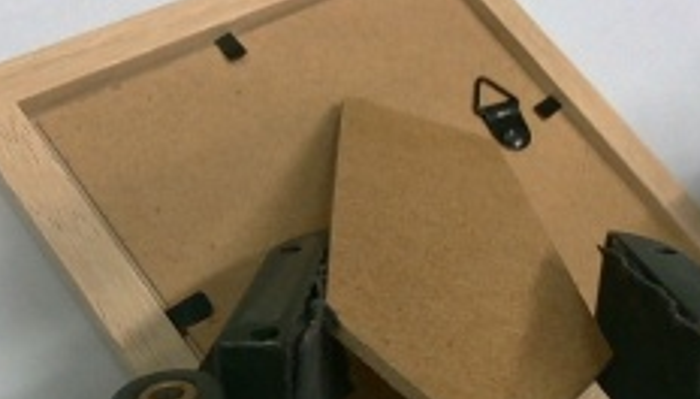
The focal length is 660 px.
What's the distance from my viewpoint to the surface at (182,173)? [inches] approximately 5.1in
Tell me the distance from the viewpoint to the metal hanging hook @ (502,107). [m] approximately 0.153m
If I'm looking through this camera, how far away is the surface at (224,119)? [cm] approximately 13.7cm
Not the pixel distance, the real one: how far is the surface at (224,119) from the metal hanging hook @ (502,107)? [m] approximately 0.063m
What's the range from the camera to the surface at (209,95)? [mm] approximately 139mm
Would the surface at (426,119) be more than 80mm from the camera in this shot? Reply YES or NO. YES
